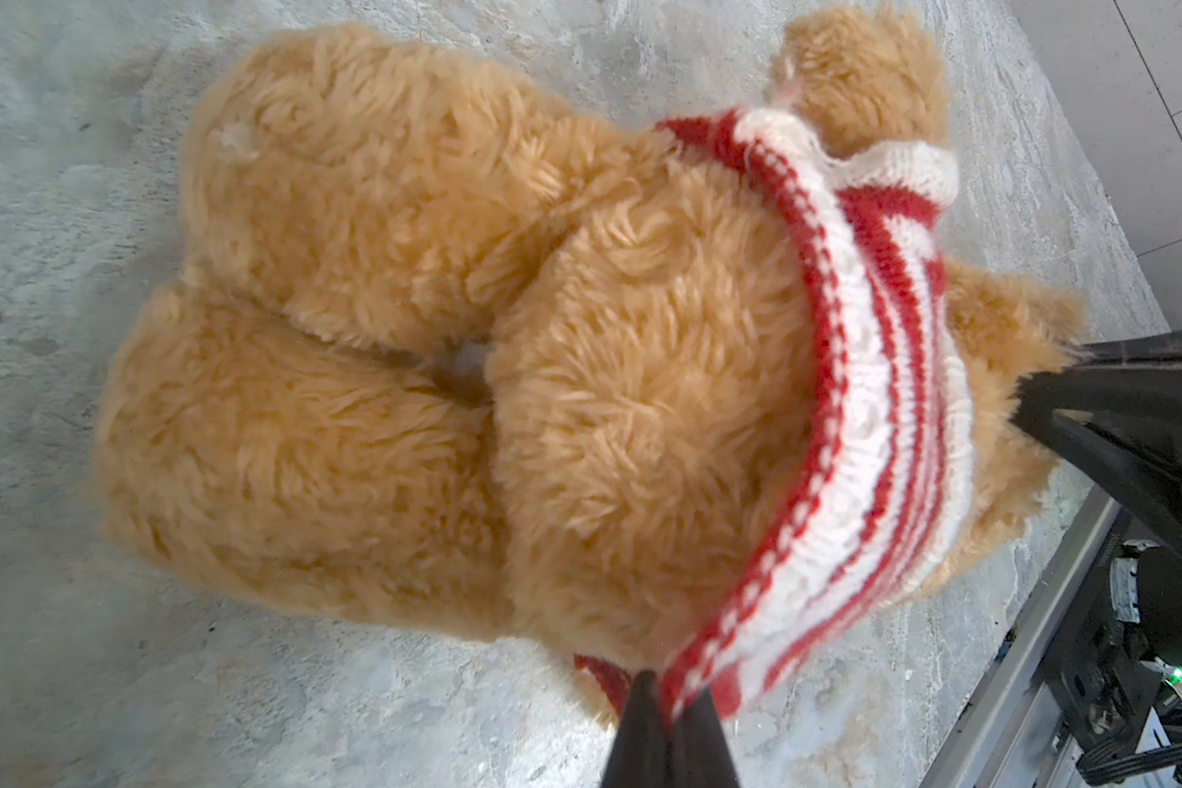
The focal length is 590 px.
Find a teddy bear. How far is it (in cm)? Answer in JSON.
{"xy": [337, 459], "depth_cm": 10.7}
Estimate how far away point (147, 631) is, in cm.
14.8
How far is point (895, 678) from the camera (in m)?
0.27
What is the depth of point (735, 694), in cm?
9.2
